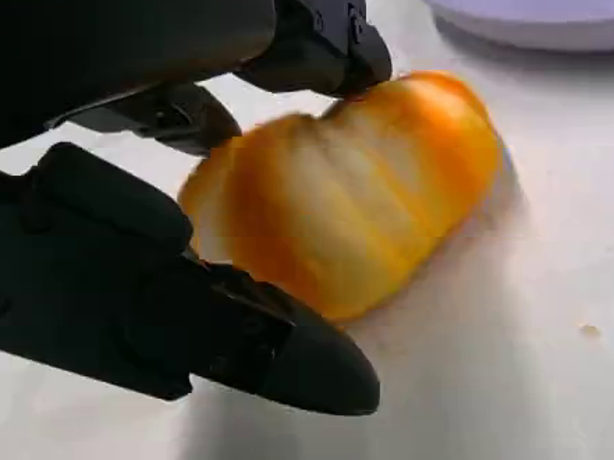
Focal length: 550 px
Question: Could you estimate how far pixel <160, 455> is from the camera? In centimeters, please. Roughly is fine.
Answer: 16

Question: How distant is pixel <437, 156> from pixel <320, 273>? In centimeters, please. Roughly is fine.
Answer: 4

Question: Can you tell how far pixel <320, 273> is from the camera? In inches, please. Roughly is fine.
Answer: 6

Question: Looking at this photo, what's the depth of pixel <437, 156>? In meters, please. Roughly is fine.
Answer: 0.15

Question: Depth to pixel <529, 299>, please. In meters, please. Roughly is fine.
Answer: 0.15

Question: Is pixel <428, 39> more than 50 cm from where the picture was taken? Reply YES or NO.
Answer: NO

